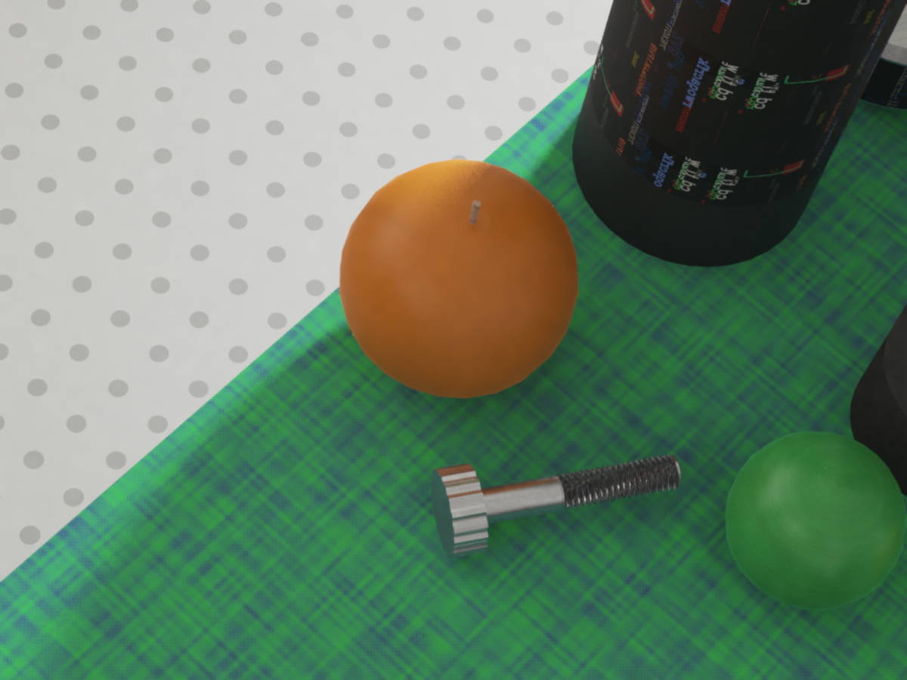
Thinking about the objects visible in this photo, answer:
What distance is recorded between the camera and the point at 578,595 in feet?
2.229

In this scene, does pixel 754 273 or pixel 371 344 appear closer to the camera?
pixel 371 344

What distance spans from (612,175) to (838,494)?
0.146m

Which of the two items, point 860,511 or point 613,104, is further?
point 613,104

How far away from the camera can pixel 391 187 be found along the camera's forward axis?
26.57 inches

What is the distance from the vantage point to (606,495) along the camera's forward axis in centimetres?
68.0

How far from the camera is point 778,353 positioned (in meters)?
0.731

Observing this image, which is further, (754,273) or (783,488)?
(754,273)

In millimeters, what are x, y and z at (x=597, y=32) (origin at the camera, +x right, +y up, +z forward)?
(135, 288, 1978)

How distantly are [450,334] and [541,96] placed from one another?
51.26 inches

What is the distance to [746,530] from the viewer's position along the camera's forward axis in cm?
65.5

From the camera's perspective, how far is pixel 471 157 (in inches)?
74.55

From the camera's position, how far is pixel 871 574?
2.136 feet

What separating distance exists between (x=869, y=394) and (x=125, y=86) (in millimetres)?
1284

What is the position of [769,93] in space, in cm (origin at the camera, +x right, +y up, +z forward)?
(9.8, 7.6, 65.3)

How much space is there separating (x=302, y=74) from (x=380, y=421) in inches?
49.17

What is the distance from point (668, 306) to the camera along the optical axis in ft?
2.413

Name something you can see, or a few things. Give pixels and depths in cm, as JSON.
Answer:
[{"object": "bolt", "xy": [534, 496], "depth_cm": 67.2}]
